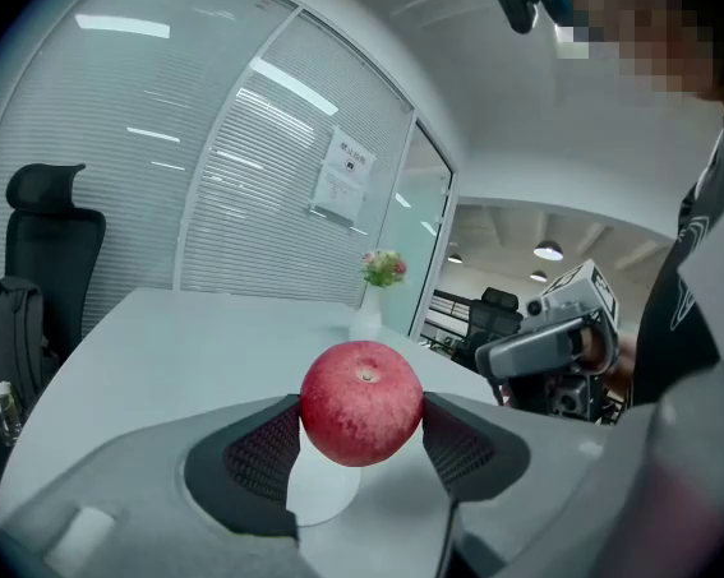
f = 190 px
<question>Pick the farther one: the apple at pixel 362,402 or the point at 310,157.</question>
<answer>Farther: the point at 310,157</answer>
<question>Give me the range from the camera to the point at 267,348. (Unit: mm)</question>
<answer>Around 434 mm.</answer>
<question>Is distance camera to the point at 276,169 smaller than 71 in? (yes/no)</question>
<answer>Yes</answer>
